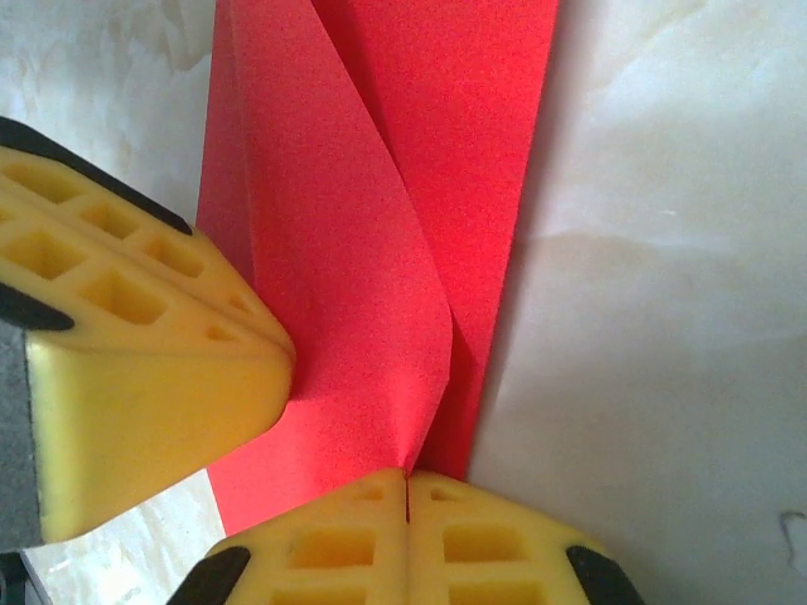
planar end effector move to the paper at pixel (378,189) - 0.5 cm to the left / 5.3 cm up
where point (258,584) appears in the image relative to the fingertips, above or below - below
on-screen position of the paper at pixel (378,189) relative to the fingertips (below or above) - above
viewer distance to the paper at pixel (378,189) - 8.8 cm
